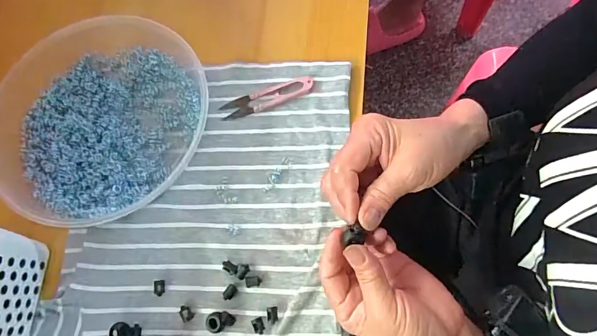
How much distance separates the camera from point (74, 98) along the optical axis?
441 millimetres

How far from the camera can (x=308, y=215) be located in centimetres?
39.7

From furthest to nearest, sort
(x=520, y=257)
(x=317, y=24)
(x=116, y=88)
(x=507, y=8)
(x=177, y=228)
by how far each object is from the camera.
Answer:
(x=507, y=8) → (x=317, y=24) → (x=116, y=88) → (x=177, y=228) → (x=520, y=257)

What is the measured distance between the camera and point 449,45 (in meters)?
1.070

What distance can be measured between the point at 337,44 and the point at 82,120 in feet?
0.982

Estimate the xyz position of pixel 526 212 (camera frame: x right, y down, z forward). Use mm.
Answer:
(191, 37, 341)

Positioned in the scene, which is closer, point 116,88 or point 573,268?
point 573,268

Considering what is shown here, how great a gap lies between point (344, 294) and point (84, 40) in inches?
15.20

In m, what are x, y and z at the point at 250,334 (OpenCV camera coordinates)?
(-0.043, 0.150, 0.366)

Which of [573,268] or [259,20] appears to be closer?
[573,268]

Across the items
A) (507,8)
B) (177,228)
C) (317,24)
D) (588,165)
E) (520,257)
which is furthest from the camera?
(507,8)

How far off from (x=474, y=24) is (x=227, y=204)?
35.48 inches

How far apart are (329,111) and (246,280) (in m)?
0.191

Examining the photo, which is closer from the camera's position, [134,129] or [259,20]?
[134,129]

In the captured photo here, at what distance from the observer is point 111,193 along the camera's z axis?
0.397 meters

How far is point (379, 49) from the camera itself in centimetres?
105.6

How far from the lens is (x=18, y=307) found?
35.3 centimetres

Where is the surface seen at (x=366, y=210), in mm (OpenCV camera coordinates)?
(51, 32, 305)

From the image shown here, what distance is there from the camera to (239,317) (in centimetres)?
37.1

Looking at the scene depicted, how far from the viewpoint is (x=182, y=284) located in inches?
15.14

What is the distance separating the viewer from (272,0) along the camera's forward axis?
483mm

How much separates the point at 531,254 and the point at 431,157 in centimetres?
13.3

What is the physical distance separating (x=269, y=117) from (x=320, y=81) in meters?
0.068
